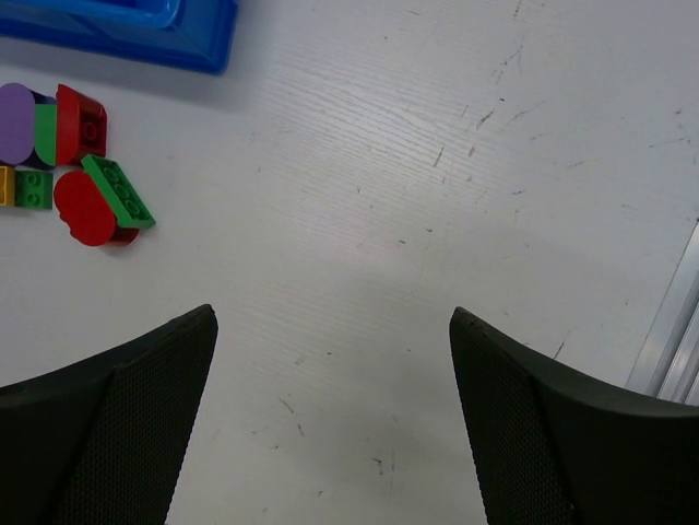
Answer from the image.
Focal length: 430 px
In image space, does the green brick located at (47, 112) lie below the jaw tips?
No.

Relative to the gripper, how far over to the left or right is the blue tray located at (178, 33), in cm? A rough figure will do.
Approximately 11 cm left.

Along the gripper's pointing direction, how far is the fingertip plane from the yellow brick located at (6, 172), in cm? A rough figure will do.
Approx. 19 cm.

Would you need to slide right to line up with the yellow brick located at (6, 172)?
No.

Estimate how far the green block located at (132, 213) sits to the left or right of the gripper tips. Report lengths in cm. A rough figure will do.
Roughly 16 cm left for the green block located at (132, 213).

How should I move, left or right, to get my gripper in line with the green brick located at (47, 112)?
Confirmed: left.

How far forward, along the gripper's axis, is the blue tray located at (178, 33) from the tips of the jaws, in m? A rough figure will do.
Around 0.21 m forward.

